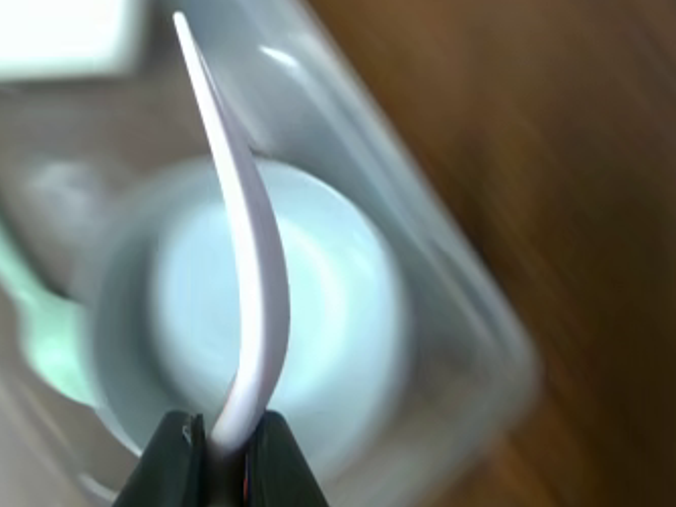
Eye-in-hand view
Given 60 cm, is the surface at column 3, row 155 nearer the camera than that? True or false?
true
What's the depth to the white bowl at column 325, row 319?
approx. 26.6 cm
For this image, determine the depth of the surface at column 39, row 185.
approx. 28.2 cm
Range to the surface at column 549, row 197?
approx. 34.7 cm
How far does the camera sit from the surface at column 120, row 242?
approx. 23.8 cm
